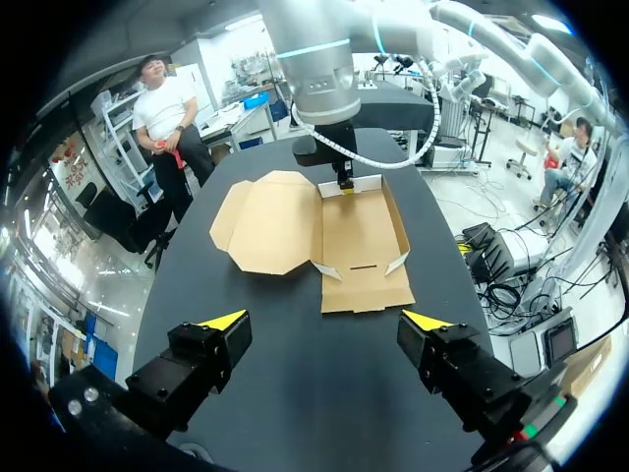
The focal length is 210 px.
**Which of the spot at (476, 241) and the spot at (451, 274) is at the greater distance from the camera?**
The spot at (476, 241)

**What is the distance between the spot at (333, 98) and the spot at (451, 274), measured point to point? Round it.**
0.33 m

**Which of the spot at (196, 170) and the spot at (437, 263) is at the front, depth-wise?**
The spot at (437, 263)

